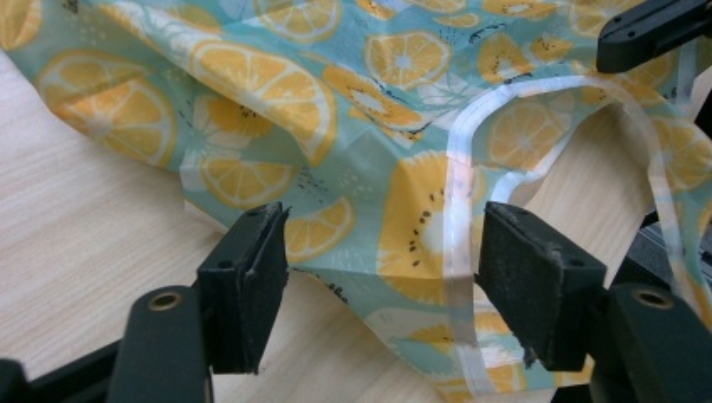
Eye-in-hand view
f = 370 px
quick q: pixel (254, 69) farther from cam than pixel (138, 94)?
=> no
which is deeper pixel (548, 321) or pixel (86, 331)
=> pixel (86, 331)
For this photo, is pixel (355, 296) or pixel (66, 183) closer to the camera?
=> pixel (355, 296)
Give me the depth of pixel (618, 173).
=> 24 centimeters
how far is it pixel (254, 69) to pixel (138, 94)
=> 7 centimeters
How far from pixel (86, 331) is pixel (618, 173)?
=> 30 centimeters
